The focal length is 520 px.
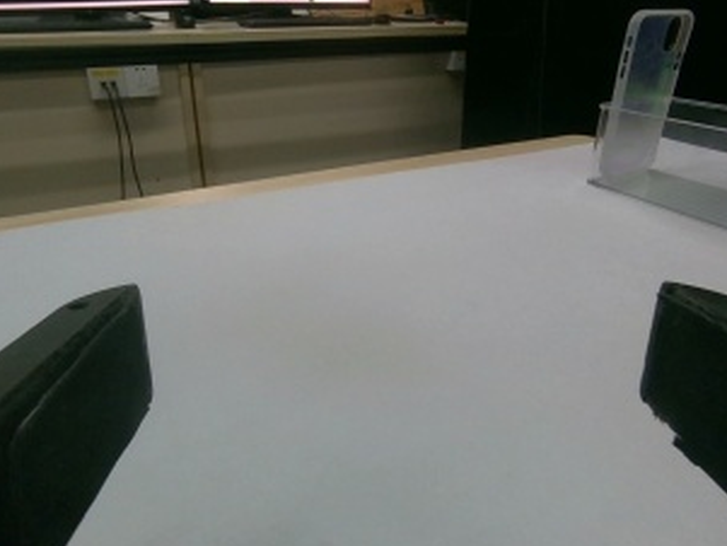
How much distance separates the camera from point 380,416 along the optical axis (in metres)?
0.225

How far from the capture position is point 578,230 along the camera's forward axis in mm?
407

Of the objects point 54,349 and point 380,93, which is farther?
point 380,93

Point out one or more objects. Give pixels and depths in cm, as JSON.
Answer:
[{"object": "case", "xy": [648, 95], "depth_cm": 47.4}]

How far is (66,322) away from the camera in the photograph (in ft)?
0.252

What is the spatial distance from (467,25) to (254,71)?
0.599 meters

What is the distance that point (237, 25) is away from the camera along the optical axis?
1.551m

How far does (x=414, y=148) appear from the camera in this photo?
1938mm

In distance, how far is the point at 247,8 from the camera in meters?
1.674

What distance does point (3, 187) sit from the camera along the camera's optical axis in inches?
48.75

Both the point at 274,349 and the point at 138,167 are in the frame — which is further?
the point at 138,167

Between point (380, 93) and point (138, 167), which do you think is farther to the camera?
point (380, 93)

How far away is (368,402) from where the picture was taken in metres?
0.233

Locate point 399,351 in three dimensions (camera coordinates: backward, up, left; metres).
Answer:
(-0.265, -0.040, -0.018)

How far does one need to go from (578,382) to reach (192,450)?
0.575 ft

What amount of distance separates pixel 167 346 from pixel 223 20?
64.47 inches

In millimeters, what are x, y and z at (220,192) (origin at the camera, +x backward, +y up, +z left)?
(-528, 83, 146)

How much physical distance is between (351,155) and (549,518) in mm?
1690
